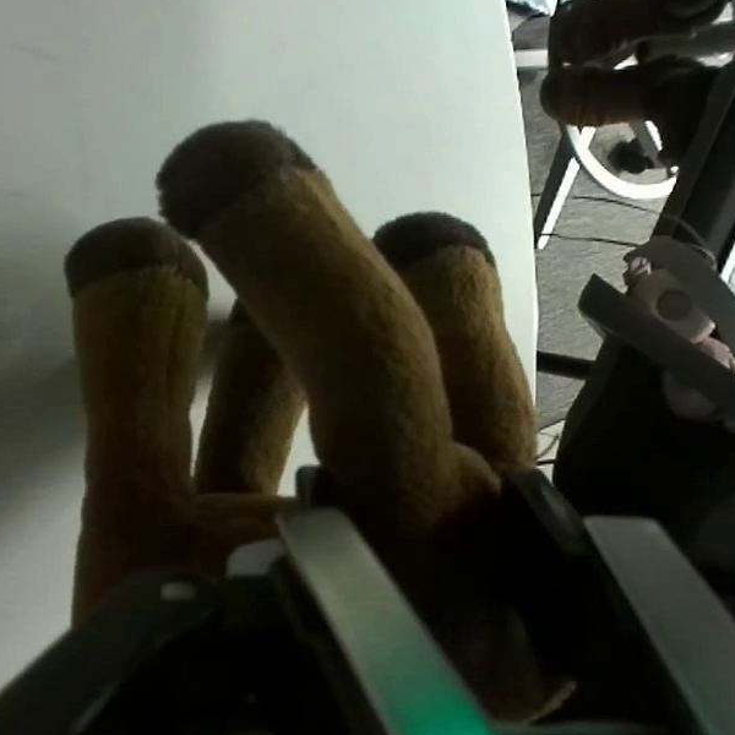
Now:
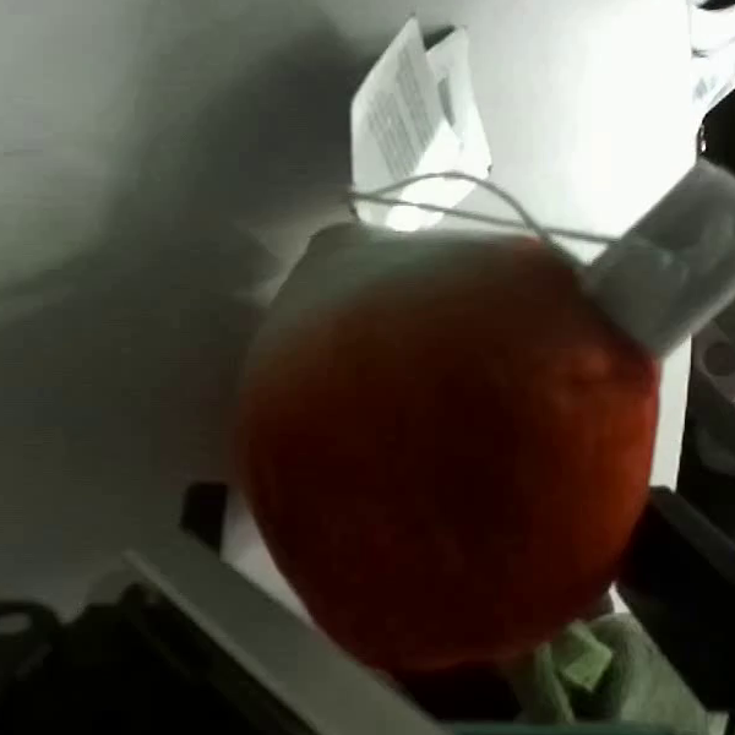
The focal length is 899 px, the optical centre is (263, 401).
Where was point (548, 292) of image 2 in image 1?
out of view
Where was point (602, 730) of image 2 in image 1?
on the gripper
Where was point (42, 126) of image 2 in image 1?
out of view
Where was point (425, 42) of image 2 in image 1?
out of view
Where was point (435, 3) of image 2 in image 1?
out of view
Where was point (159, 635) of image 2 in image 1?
on the gripper
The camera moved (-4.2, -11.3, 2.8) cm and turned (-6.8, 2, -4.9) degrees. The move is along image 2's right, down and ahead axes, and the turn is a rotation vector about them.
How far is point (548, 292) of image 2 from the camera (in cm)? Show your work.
Same point in image 1: out of view, so can't triangulate
Depth by eye ≈ 13.4 cm
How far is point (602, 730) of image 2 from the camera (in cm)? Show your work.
Same point in image 1: it moves with the camera, so can't triangulate
Depth by eye ≈ 9.6 cm
